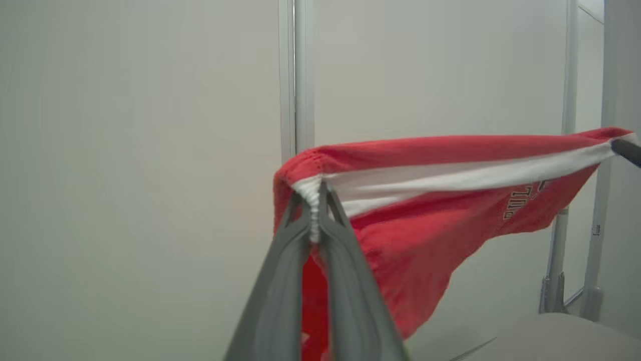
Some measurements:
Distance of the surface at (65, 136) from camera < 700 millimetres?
yes
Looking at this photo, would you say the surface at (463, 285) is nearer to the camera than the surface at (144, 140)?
no
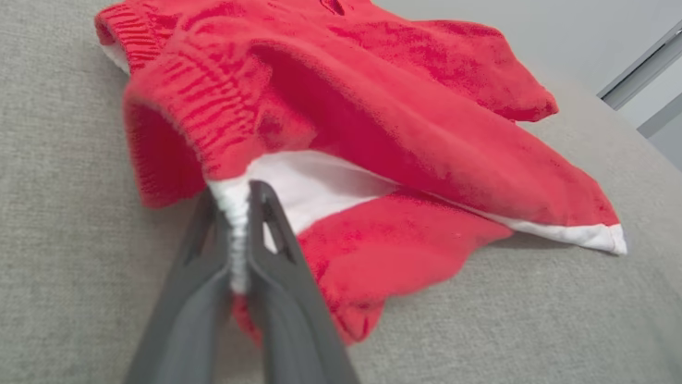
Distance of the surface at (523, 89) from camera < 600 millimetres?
yes
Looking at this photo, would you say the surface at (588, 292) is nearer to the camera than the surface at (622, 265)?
yes
